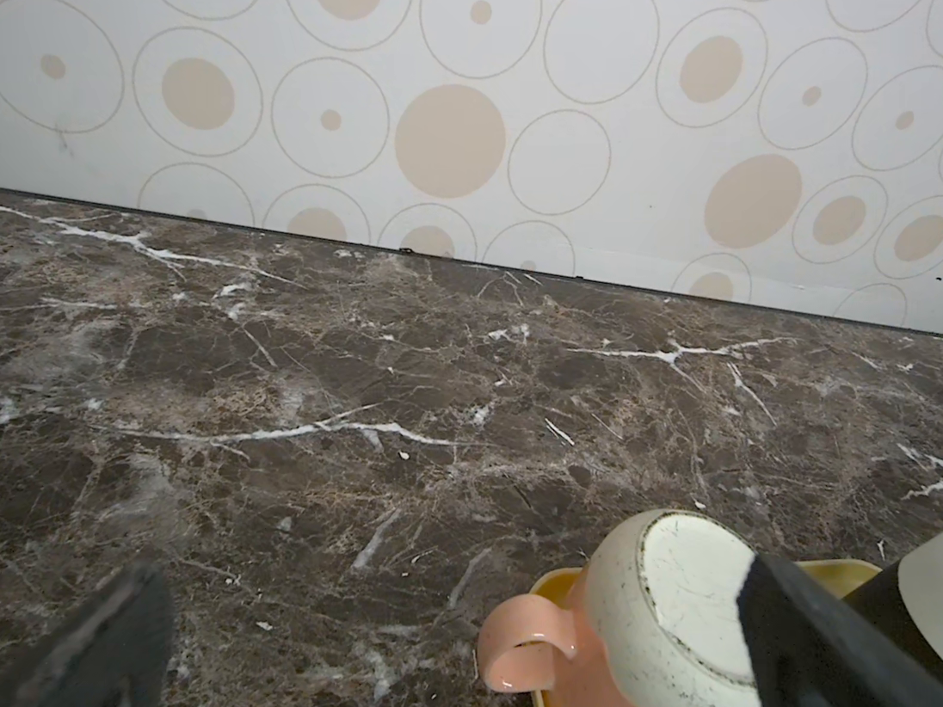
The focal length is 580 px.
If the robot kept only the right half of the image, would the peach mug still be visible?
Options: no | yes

yes

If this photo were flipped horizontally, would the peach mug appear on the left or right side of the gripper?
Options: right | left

left

